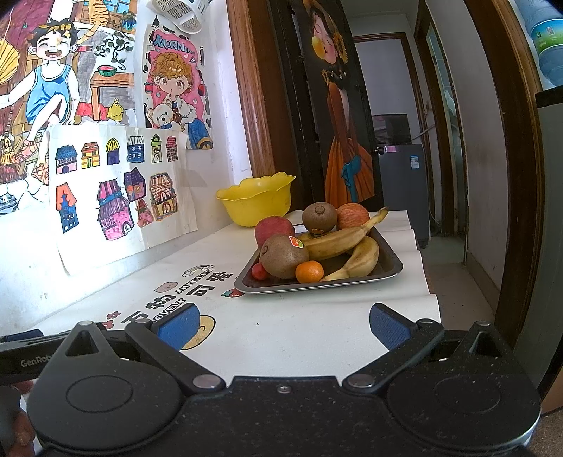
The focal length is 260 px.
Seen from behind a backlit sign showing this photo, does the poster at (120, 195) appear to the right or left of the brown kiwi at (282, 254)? right
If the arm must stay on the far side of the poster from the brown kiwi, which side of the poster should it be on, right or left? left
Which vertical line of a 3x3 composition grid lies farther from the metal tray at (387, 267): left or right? left
